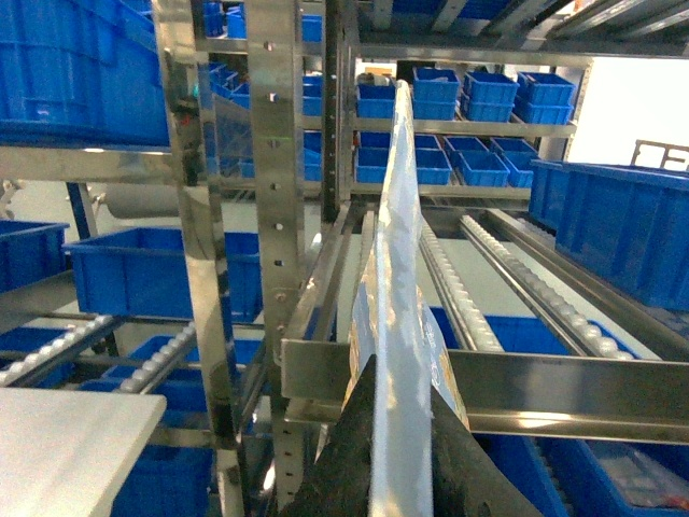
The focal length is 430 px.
- Could you estimate how far the spot at (666, 197) is from the camera, in m?
- 0.567 metres.
- the depth at the spot at (598, 343), in m?
- 0.561 metres.
- the depth at the spot at (81, 198), in m?
- 1.145 metres.
- Determine whether the spot at (664, 251) or the spot at (487, 24) is closer to the camera.
- The spot at (664, 251).
- What's the distance from my viewpoint to the spot at (34, 135), in m?
- 0.481 metres.
